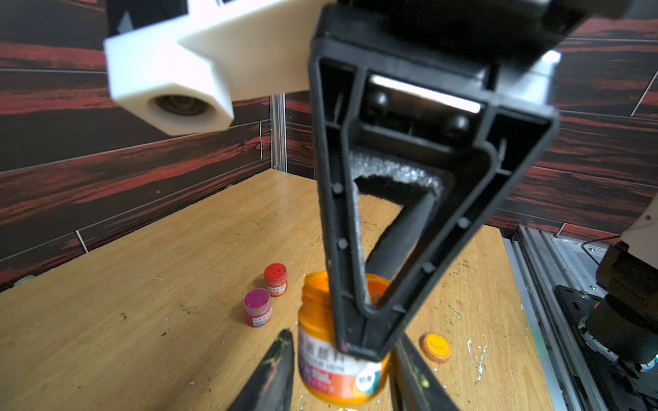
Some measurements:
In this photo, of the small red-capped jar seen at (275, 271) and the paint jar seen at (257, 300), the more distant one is the small red-capped jar.
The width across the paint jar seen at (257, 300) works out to 3 centimetres.
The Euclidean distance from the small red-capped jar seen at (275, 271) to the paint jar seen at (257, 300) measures 5 centimetres.
